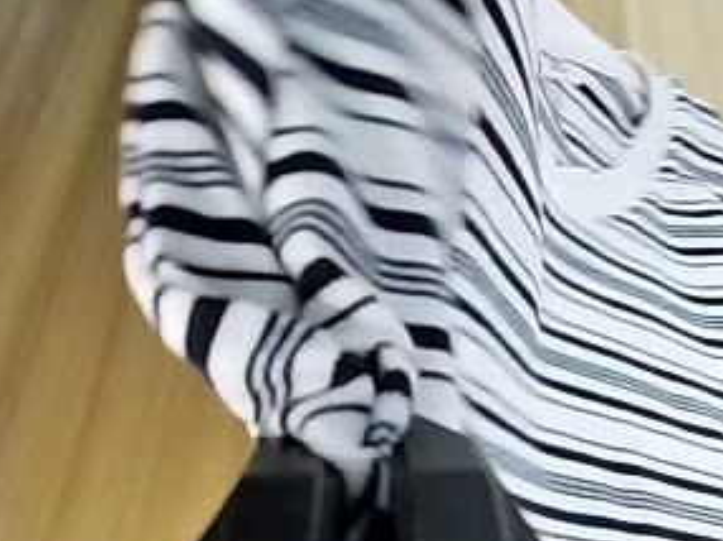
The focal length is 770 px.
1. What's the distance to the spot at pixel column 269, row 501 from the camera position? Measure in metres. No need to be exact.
Approximately 0.07m.
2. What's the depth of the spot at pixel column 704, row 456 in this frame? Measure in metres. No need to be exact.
Approximately 0.27m.
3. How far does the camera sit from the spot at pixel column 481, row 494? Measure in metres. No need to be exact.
Approximately 0.07m.
